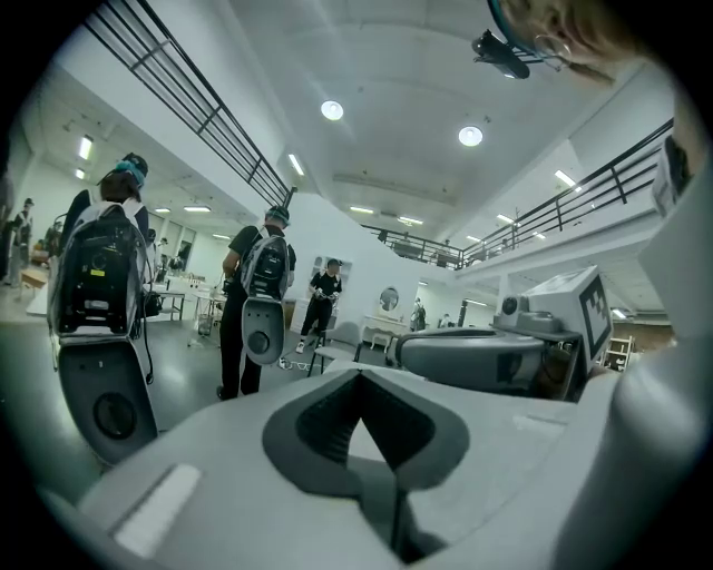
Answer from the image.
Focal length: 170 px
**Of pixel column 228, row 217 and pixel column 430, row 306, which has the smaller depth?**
Looking at pixel column 228, row 217 and pixel column 430, row 306, what sits nearer the lens is pixel column 228, row 217.

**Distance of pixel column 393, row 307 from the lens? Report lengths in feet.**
The range from the camera to pixel column 393, row 307 is 12.8 feet.

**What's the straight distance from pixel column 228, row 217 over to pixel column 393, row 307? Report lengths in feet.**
The estimated distance from pixel column 393, row 307 to pixel column 228, row 217 is 16.0 feet.

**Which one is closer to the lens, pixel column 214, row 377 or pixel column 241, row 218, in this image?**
Of the two, pixel column 214, row 377 and pixel column 241, row 218, the one nearest the camera is pixel column 214, row 377.

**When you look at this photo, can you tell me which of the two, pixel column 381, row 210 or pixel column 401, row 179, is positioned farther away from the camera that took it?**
Measured from the camera, the farther of pixel column 381, row 210 and pixel column 401, row 179 is pixel column 381, row 210.

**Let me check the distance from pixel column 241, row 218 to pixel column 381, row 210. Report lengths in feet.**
In the real scene, pixel column 241, row 218 and pixel column 381, row 210 are separated by 20.0 feet, point to point.

